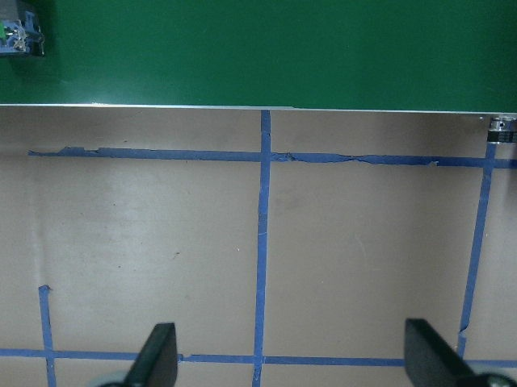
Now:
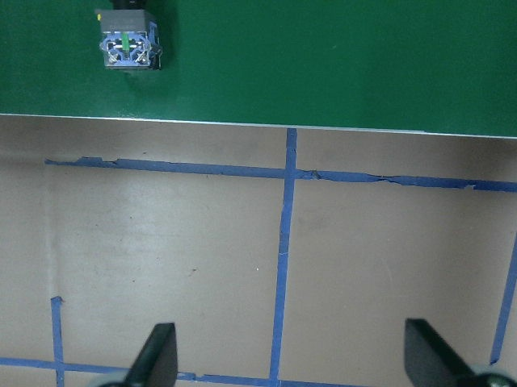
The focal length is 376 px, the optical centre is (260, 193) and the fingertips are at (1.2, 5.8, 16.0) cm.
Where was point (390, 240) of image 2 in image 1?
[362, 217]
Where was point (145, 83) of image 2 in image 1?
[121, 68]
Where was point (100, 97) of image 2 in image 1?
[79, 84]
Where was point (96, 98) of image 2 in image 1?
[75, 86]
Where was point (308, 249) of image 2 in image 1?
[285, 228]
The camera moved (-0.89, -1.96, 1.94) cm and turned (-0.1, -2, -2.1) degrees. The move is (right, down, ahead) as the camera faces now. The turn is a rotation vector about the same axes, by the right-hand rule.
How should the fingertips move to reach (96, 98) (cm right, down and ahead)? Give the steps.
Same point in image 1: (75, 86)
Lens distortion: small, but there's too little parallax to triangulate reliably
Depth ~ 30.0 cm
Right of the camera = (x - centre x) * depth / focal length = (96 - 260) * 30.0 / 376 = -13.1 cm
Down from the camera = (y - centre y) * depth / focal length = (98 - 193) * 30.0 / 376 = -7.6 cm
Offset = (right, down, depth) - fingertips = (-13.1, -7.6, 30.0) - (1.2, 5.8, 16.0) = (-14.3, -13.4, 14.0) cm
Between the fingers? no
